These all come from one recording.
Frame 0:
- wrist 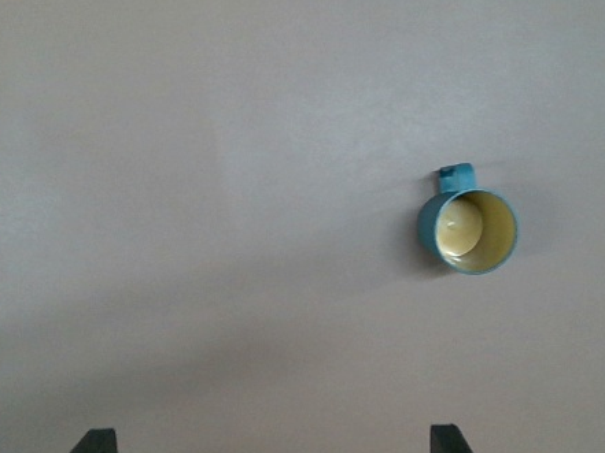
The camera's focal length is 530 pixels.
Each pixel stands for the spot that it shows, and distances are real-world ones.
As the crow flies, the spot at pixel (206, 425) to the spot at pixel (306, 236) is 10.1 inches.
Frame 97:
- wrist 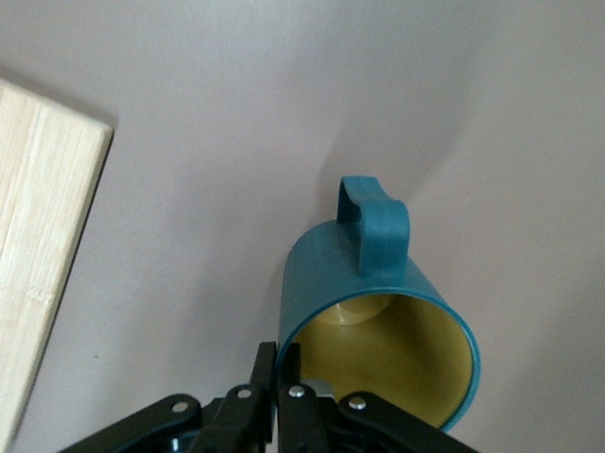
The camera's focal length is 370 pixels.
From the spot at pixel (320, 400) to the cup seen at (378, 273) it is 1.9 inches.
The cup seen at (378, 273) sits 5.2 inches from the camera.
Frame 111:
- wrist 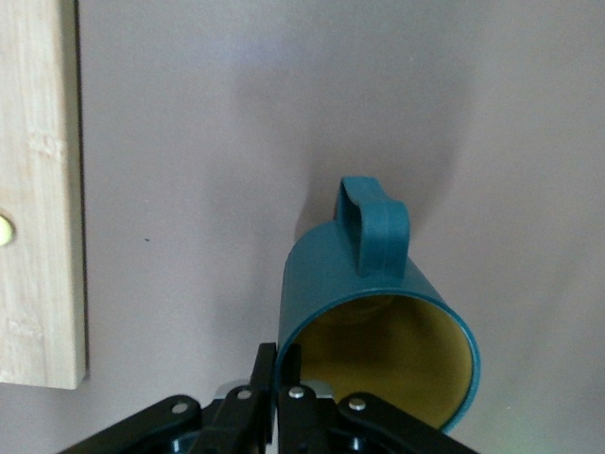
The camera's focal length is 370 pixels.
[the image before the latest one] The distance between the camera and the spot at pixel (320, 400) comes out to 4.7 inches.
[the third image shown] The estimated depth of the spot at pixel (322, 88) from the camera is 8.3 inches.
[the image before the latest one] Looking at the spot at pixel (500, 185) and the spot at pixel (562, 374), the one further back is the spot at pixel (562, 374).
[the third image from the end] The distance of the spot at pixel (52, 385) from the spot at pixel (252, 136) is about 14.9 inches.
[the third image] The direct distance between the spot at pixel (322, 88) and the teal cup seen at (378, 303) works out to 5.3 inches.
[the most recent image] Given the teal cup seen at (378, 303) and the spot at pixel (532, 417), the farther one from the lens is the spot at pixel (532, 417).
